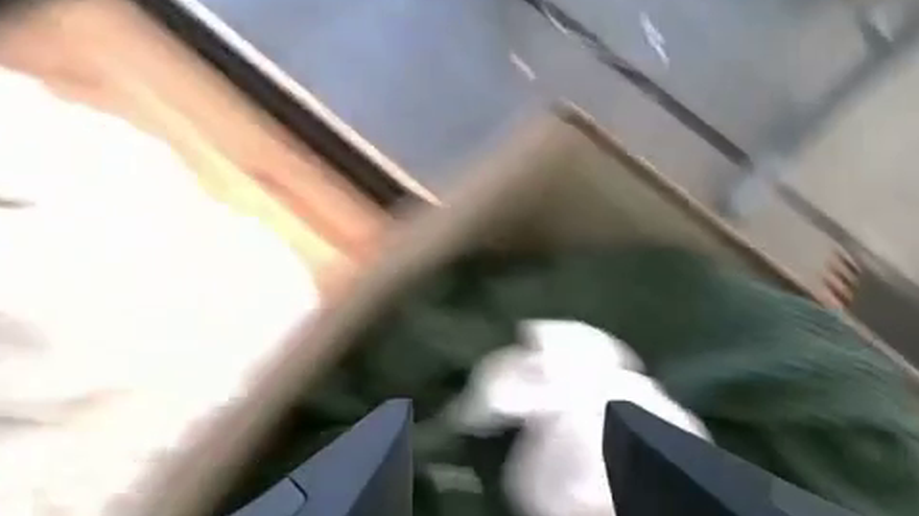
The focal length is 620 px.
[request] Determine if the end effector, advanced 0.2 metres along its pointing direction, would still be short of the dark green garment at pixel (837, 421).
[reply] no
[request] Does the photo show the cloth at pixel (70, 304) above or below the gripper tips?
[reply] The cloth at pixel (70, 304) appears above the gripper tips in the photo.
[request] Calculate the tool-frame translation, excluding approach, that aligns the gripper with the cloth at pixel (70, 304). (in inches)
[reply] In the gripper frame, pointing the fingers straight at the cloth at pixel (70, 304) calls for a shift of 8.8 inches left and 2.3 inches down.
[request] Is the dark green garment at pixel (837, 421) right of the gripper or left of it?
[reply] Right, judging by the image.
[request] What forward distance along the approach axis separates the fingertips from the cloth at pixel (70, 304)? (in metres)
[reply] Approx. 0.232 metres.
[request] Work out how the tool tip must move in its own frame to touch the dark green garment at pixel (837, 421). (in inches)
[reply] It's 5.2 inches right, 2.3 inches down and 4.1 inches forward in the gripper's frame.
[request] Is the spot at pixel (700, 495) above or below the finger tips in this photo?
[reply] In the photo, the spot at pixel (700, 495) is below the finger tips.
